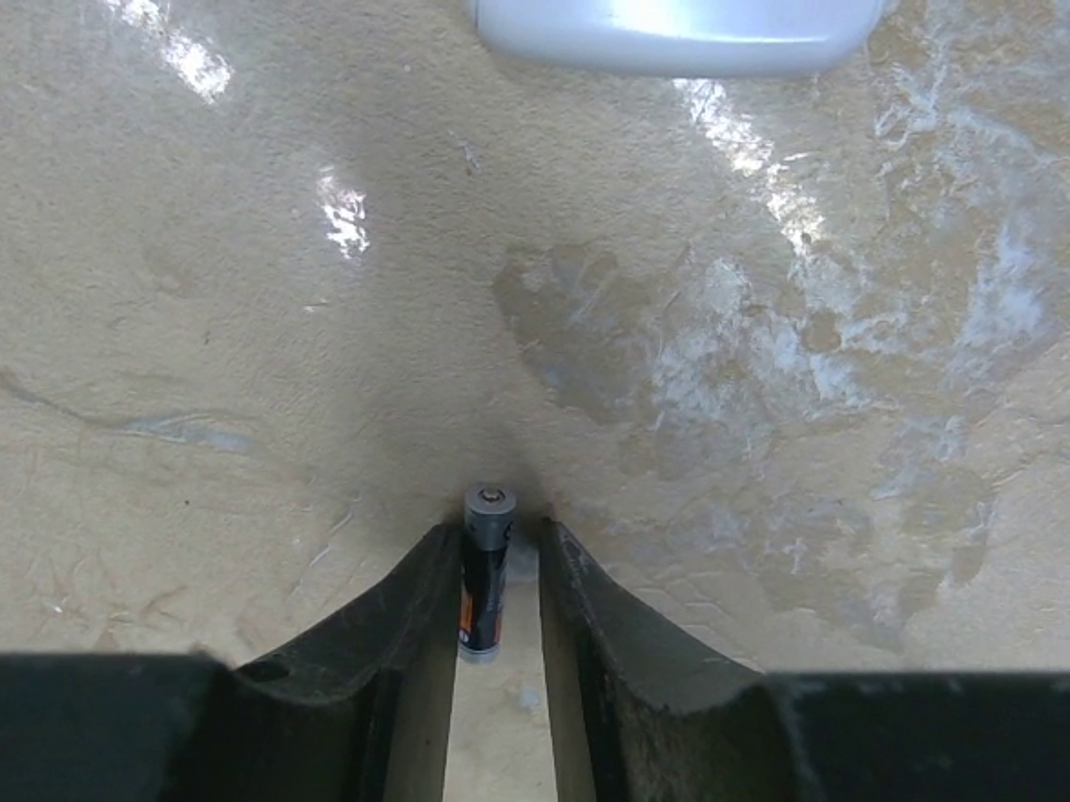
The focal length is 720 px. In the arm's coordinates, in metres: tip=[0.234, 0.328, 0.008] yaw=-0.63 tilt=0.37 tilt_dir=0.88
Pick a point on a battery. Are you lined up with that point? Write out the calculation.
Battery: pixel (489, 509)
Where the gripper would land: (494, 534)
Gap right in the image ≈ -0.001 m
Gap up in the image ≈ 0.009 m
Image right, in the arm's axes = (cos(yaw), sin(yaw)) = (cos(-0.63), sin(-0.63)) = (0.808, -0.589)
Image up, in the arm's axes = (-sin(yaw), cos(yaw)) = (0.589, 0.808)
Move = gap right * image right + gap up * image up = -0.001 * (0.808, -0.589) + 0.009 * (0.589, 0.808) = (0.004, 0.008) m
Target = tip + move = (0.234, 0.328) + (0.004, 0.008) = (0.238, 0.336) m
Length of the move = sqrt(0.004^2 + 0.008^2) = 0.009 m
Lined up (within 0.02 m)? 0.009 < 0.02, so yes
